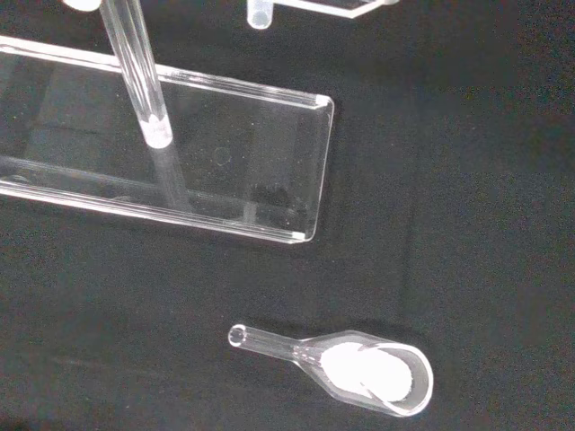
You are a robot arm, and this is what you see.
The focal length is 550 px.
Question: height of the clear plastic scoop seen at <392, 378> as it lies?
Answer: 1.6 cm

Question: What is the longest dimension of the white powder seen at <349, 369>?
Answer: 4.7 cm

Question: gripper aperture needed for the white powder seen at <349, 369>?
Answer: 2.4 cm

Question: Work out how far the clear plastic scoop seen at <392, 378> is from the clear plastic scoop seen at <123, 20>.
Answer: 21.0 cm

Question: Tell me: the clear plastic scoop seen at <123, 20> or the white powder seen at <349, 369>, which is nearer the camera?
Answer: the clear plastic scoop

